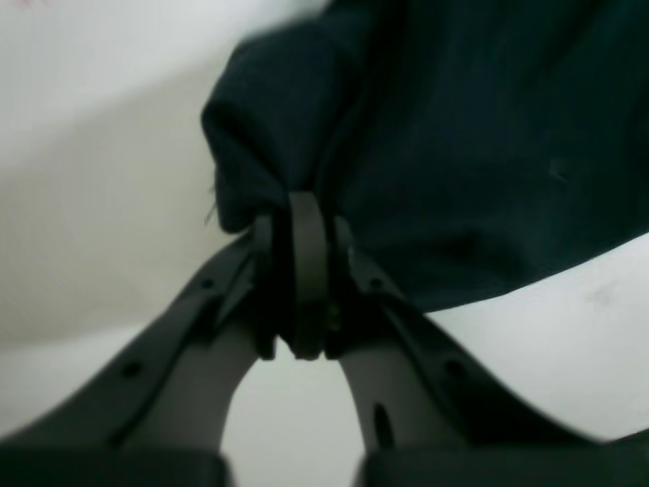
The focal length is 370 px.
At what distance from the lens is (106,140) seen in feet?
0.71

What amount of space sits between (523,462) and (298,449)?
0.724ft

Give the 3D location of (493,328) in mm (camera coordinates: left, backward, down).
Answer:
(-107, -242, 54)

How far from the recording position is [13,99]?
215 mm

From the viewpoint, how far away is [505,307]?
0.24m

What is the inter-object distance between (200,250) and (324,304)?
148mm

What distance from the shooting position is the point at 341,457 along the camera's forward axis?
233mm

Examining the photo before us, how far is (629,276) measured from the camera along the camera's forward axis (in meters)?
0.24

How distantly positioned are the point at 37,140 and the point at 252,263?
0.21 meters

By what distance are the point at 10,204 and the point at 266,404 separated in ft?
0.67

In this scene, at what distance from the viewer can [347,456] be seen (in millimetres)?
233

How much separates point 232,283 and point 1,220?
22.2cm

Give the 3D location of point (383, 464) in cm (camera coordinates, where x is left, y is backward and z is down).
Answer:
(-0.6, -4.0, 2.4)

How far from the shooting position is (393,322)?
0.07 meters

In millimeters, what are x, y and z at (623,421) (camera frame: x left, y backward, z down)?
(-197, -252, 118)

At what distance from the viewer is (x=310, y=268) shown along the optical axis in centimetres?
9.5

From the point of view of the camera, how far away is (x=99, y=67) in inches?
8.56

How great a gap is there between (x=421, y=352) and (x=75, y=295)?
0.23 m
